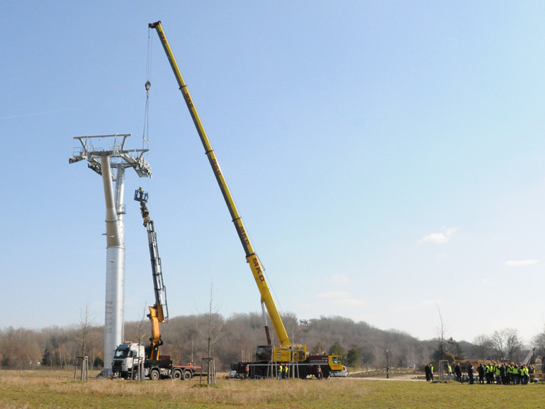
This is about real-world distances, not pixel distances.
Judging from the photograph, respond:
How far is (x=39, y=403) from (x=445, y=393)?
1885 cm

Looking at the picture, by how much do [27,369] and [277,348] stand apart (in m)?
58.6

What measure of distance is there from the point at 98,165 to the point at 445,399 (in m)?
35.6

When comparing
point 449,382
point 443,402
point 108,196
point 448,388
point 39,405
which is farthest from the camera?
point 108,196

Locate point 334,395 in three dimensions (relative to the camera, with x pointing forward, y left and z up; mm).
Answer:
(23625, -2964, -9187)

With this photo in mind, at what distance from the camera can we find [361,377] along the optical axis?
49469 mm

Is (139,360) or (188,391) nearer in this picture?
(188,391)

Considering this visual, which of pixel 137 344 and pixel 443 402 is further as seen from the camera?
pixel 137 344

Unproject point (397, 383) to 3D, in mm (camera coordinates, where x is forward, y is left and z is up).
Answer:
(34656, -8816, -12611)

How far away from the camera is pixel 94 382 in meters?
29.3

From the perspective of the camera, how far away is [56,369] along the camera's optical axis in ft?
255

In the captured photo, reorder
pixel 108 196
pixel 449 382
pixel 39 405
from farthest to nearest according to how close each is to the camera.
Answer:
1. pixel 108 196
2. pixel 449 382
3. pixel 39 405

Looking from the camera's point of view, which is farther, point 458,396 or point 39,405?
point 458,396

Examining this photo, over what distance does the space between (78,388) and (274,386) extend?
33.9 feet

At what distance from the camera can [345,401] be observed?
21203 mm

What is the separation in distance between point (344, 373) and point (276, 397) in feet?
67.4

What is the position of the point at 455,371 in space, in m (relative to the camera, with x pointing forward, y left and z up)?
(38.09, -14.18, -12.91)

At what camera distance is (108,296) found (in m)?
41.8

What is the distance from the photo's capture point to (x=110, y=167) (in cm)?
4297

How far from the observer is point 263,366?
39250 millimetres

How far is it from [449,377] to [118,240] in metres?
30.8

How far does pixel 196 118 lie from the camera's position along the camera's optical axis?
4119cm

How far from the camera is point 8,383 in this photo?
28.5 metres
